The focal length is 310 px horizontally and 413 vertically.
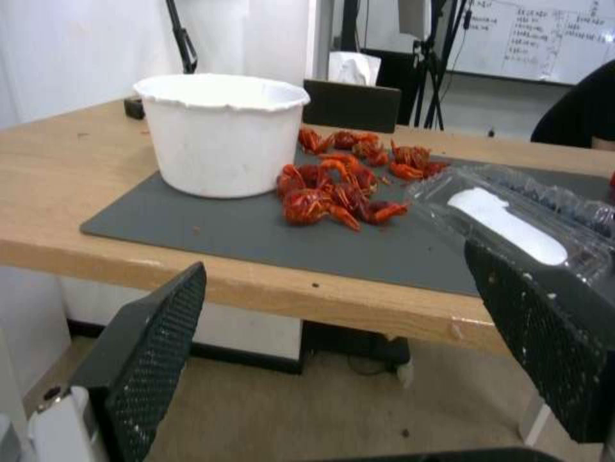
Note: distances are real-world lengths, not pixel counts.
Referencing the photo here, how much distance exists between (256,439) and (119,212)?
0.83 m

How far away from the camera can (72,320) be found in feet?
4.18

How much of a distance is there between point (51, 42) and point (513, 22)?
2.72 meters

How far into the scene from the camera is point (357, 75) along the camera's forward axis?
0.77 metres

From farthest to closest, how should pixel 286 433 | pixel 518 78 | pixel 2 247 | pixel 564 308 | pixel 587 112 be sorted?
pixel 518 78 → pixel 587 112 → pixel 286 433 → pixel 2 247 → pixel 564 308

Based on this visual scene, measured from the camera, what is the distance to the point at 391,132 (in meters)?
0.76

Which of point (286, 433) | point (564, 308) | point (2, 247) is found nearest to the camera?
point (564, 308)

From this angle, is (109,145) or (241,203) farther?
(109,145)

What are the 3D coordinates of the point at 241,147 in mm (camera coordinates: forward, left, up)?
(382, 82, 79)

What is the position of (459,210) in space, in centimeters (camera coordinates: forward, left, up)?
(38.5, -18.8, 2.1)

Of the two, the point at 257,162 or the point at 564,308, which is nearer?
the point at 564,308

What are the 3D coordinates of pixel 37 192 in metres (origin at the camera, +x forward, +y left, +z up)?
(0.410, 0.362, 0.040)

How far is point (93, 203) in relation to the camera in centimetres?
39.6

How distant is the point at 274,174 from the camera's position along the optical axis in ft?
1.37

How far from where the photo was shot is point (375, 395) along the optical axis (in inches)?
45.86

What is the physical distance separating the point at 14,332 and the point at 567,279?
144.8 cm

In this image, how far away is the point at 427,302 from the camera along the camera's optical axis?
10.70 inches

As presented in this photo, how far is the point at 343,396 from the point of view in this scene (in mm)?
1150

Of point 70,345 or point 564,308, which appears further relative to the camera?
point 70,345

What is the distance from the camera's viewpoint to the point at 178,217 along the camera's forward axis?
1.184 ft

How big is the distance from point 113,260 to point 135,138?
1.195 ft

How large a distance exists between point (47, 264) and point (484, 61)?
2799mm

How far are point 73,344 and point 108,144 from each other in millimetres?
1026
